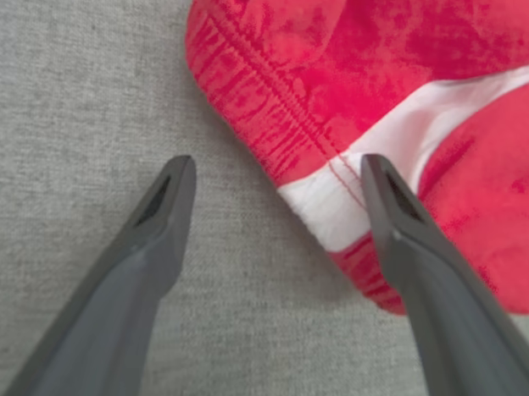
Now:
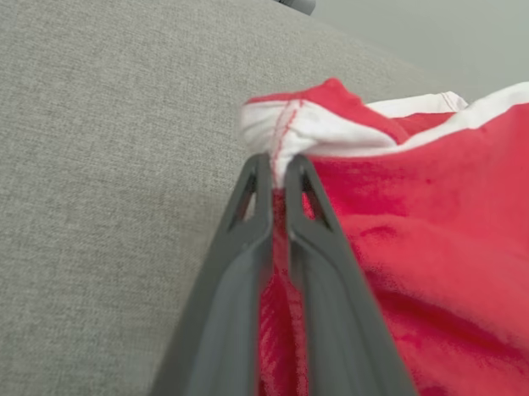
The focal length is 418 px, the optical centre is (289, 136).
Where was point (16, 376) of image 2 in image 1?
out of view
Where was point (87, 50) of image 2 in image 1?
out of view
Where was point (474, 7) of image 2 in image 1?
out of view
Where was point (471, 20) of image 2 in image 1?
out of view
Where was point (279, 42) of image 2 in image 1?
out of view
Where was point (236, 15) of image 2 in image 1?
out of view
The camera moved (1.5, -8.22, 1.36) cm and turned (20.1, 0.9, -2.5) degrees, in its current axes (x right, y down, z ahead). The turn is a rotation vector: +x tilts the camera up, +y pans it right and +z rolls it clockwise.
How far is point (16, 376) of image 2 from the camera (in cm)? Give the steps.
Same point in image 1: out of view, so can't triangulate
Depth by eye ≈ 11.6 cm
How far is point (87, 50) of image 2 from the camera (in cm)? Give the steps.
Same point in image 1: out of view, so can't triangulate
Depth by eye ≈ 20.3 cm
